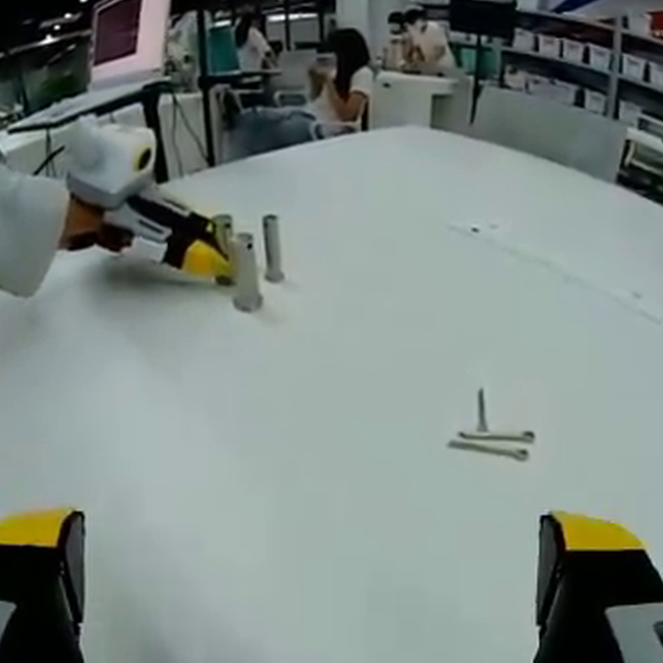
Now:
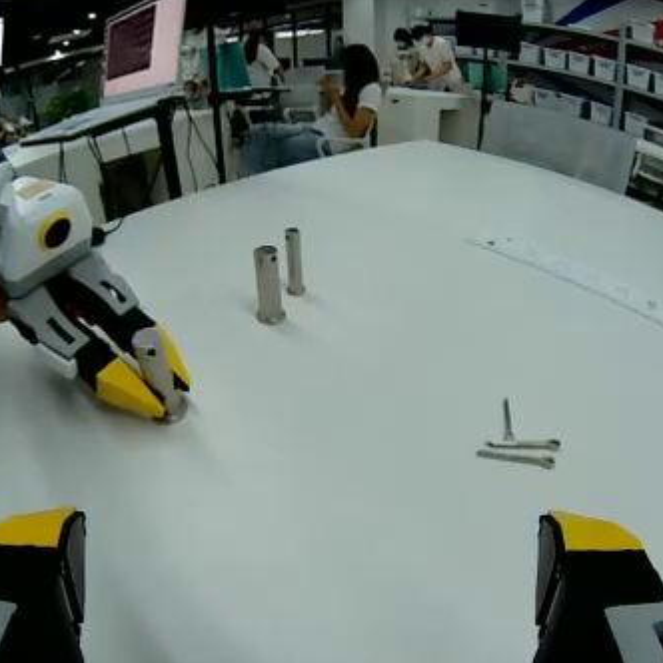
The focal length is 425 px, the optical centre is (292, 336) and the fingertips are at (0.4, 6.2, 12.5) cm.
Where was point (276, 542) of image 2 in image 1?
[253, 531]
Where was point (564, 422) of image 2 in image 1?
[542, 414]
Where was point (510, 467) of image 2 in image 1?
[483, 459]
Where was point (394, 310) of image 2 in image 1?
[373, 297]
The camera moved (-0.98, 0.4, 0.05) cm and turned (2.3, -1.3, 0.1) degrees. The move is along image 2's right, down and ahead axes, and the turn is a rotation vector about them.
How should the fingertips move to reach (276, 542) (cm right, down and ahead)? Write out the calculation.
Same point in image 1: (253, 531)
Lens distortion: too large to triangulate
Depth by eye ≈ 19.8 cm
Right of the camera ≈ -0.8 cm
Down from the camera ≈ 10.5 cm
Offset = (right, down, depth) - fingertips = (-0.8, 10.5, 19.8) - (0.4, 6.2, 12.5) = (-1.2, 4.3, 7.3) cm
Between the fingers? no
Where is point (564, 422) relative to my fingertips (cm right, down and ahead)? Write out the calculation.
Same point in image 1: (542, 414)
Lens distortion: too large to triangulate
Depth by eye ≈ 24.5 cm
Right of the camera ≈ 18.7 cm
Down from the camera ≈ 5.9 cm
Offset = (right, down, depth) - fingertips = (18.7, 5.9, 24.5) - (0.4, 6.2, 12.5) = (18.3, -0.3, 12.0) cm
Between the fingers? no
